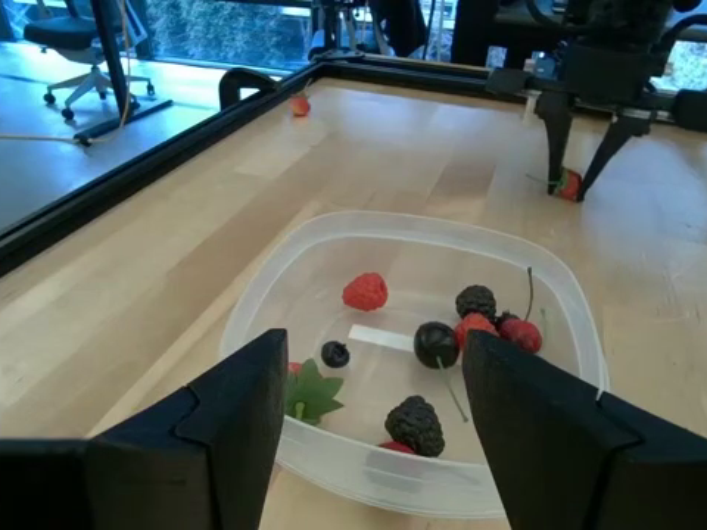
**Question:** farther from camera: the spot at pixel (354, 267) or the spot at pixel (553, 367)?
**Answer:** spot at pixel (354, 267)

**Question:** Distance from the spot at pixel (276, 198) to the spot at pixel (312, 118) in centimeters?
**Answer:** 21

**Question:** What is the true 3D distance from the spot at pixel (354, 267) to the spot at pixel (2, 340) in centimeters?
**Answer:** 21

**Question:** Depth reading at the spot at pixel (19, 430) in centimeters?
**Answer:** 22

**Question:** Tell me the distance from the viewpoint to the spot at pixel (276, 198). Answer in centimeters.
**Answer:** 42

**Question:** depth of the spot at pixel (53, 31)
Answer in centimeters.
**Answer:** 243

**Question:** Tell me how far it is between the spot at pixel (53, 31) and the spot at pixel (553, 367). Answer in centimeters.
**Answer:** 310

